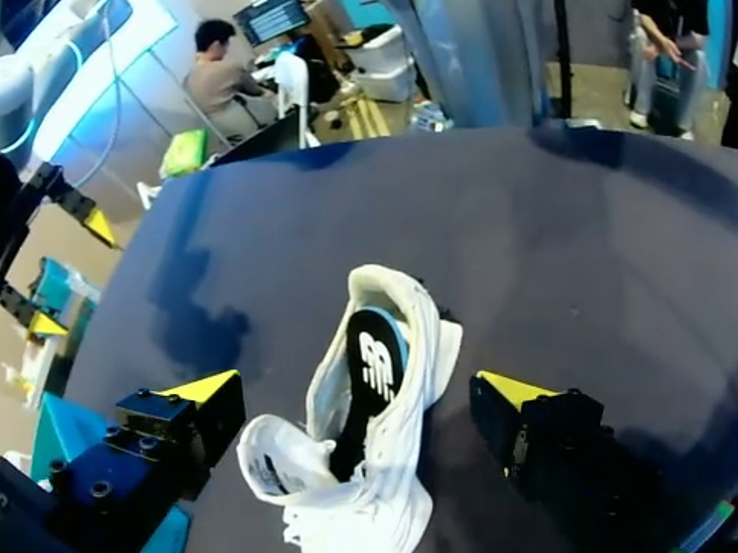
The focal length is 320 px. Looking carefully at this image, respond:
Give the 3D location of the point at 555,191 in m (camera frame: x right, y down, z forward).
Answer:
(0.224, -0.097, 0.331)

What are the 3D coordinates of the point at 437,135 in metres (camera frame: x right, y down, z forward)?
(0.107, -0.216, 0.456)

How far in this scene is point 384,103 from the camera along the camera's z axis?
1976 mm

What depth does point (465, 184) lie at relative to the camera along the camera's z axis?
389mm

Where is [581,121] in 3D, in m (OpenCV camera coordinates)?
(0.770, -0.537, 0.875)

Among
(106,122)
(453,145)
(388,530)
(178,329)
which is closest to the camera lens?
(388,530)

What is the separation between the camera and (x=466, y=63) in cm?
56.8

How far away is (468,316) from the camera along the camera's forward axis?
1.008 feet

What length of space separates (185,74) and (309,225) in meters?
1.838

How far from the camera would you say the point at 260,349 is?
15.11 inches

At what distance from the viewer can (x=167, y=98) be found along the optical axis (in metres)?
1.524

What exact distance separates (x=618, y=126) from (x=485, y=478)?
1781 mm

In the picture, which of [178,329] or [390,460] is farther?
[178,329]

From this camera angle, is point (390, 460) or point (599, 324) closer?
point (390, 460)

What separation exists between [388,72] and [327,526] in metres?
2.142

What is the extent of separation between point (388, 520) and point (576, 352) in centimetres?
21.2

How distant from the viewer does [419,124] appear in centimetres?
112.5

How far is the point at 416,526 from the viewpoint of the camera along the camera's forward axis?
0.210m

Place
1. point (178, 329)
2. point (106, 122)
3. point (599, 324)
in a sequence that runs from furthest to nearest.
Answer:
1. point (106, 122)
2. point (178, 329)
3. point (599, 324)

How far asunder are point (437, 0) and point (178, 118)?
1.895m

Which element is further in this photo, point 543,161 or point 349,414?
point 543,161

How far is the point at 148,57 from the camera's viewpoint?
121.9 cm

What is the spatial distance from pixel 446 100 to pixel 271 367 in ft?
2.493
